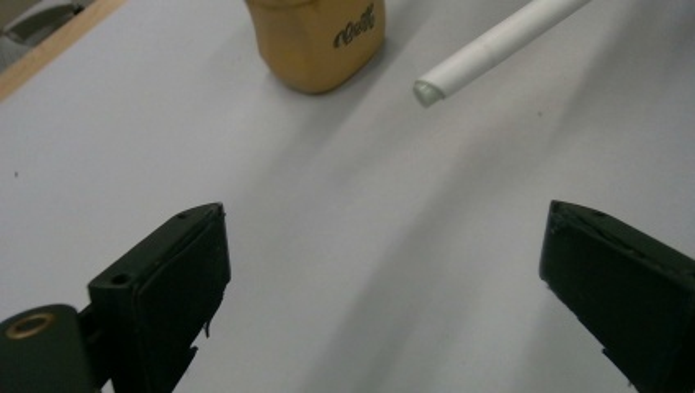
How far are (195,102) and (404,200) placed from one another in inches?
6.60

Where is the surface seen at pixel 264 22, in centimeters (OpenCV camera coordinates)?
(-4.6, -9.6, 19.5)

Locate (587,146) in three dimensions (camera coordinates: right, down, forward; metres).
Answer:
(0.119, -0.025, 0.176)

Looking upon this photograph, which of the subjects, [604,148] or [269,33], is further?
[269,33]

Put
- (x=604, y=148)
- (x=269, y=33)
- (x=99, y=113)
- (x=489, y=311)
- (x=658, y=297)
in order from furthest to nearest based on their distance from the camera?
(x=99, y=113) → (x=269, y=33) → (x=604, y=148) → (x=489, y=311) → (x=658, y=297)

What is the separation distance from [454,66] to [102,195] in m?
0.223

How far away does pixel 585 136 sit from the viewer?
17.8 cm

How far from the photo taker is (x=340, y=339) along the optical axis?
155 mm

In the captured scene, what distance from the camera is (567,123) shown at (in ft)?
0.604

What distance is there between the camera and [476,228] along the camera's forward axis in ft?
0.548

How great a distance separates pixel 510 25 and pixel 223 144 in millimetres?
171

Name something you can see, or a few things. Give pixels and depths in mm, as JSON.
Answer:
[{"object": "tan cup", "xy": [320, 38], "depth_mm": 193}]

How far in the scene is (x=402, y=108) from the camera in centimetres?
21.0

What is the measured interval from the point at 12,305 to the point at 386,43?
274 mm

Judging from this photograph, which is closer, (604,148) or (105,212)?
(604,148)

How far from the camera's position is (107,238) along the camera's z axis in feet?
0.683

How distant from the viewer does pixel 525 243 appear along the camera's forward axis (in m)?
0.159

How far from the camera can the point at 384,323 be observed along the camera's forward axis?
6.11 inches
